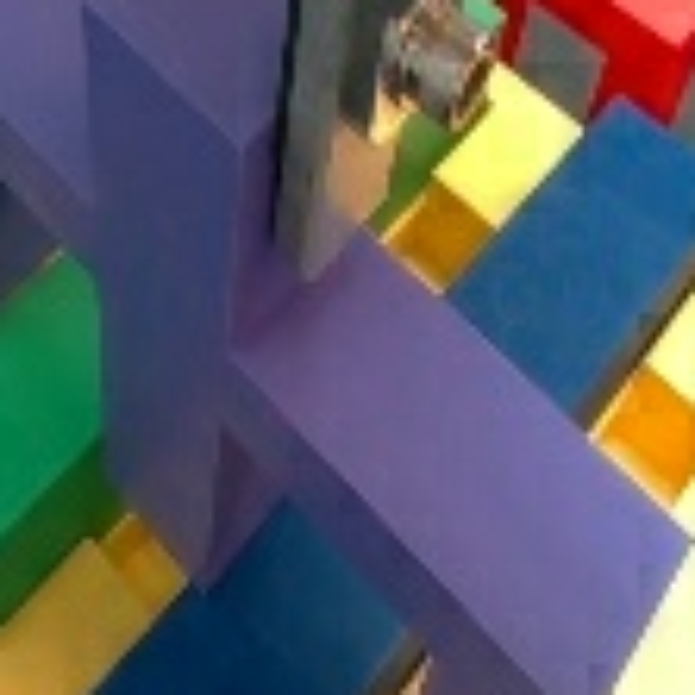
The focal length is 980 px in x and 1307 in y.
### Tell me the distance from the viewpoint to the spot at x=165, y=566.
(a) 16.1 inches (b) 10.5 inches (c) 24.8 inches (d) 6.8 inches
b

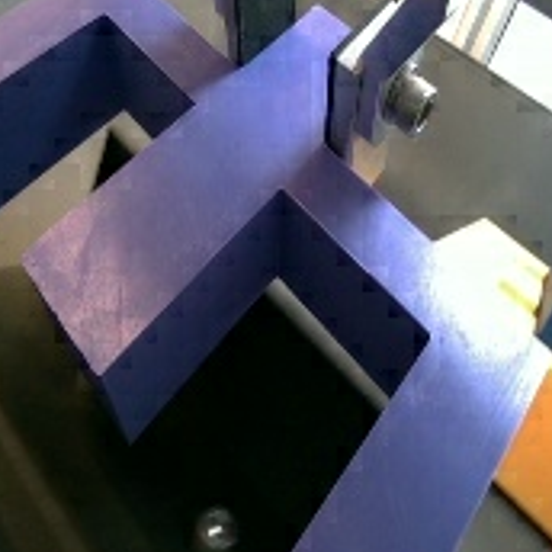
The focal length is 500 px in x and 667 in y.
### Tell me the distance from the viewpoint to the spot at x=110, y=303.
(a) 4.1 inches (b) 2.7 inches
a

